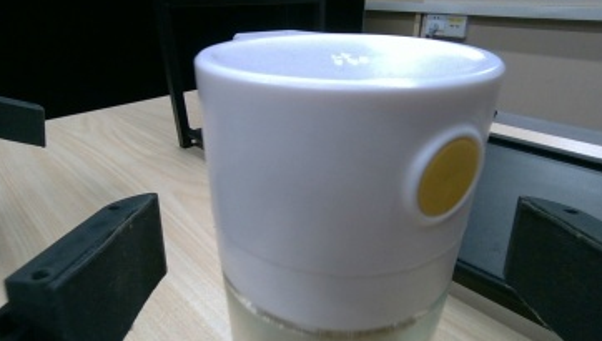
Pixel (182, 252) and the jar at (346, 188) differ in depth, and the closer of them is the jar at (346, 188).
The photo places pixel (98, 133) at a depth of 0.400m.
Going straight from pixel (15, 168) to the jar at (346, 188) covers 0.370m.
